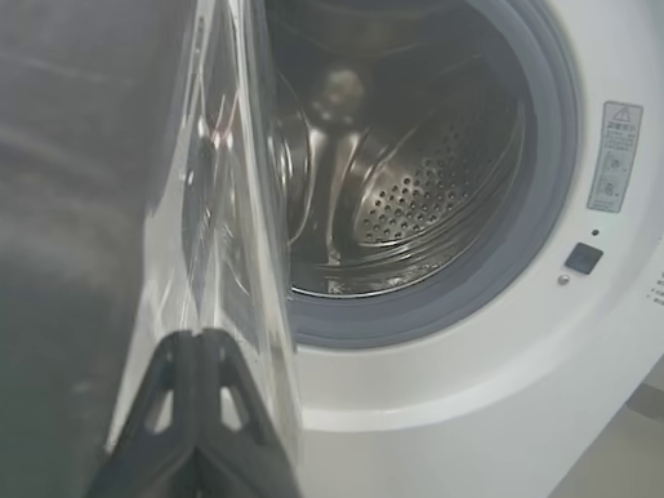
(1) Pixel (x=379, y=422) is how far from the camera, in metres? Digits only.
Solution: 0.587
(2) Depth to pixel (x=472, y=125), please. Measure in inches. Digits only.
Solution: 19.5
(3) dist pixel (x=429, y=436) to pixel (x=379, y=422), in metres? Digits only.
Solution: 0.044
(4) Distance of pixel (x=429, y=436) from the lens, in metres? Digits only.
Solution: 0.587
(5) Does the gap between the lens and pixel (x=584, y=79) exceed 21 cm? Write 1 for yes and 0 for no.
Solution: 1
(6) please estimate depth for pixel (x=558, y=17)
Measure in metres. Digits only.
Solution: 0.452
